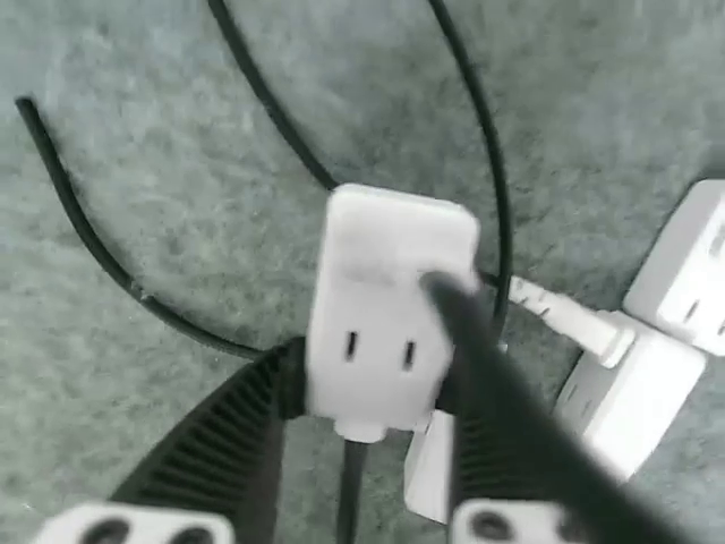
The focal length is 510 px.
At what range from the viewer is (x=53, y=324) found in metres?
0.17

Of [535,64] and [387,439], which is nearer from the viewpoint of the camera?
[535,64]

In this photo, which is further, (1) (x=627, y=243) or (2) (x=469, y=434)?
(1) (x=627, y=243)

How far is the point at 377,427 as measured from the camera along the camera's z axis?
118 millimetres

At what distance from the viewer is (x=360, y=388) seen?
11.6cm

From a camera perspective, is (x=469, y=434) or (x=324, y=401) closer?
(x=469, y=434)

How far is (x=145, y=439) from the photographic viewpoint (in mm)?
180

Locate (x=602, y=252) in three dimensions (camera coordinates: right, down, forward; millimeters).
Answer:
(82, -5, 172)

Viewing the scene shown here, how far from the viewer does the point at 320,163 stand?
0.533ft

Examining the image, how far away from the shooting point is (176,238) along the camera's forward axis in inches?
6.58

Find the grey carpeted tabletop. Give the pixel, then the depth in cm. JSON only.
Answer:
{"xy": [146, 180], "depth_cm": 16.3}

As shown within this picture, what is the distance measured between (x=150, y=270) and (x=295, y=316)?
50 millimetres

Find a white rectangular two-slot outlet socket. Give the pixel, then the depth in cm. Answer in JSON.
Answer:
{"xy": [391, 283], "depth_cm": 10.8}

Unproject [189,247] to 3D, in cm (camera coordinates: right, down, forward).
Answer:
(-5.4, -0.6, 16.8)

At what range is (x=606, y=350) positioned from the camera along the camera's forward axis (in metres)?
0.16

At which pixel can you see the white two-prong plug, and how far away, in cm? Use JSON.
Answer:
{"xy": [611, 363], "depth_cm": 16.0}

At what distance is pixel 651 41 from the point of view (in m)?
0.16

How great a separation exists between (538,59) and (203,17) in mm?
103

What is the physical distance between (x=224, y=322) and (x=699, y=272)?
0.487ft

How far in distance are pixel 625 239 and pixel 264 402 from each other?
0.435 ft
